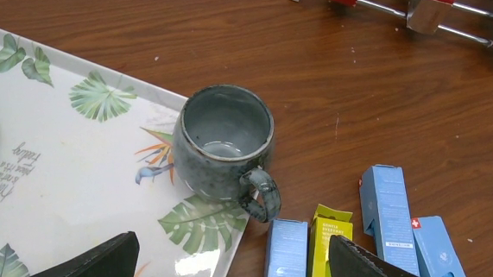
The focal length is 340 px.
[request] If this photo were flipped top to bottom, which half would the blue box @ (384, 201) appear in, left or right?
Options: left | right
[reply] right
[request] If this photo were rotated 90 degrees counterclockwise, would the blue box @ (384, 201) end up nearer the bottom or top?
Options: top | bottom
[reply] top
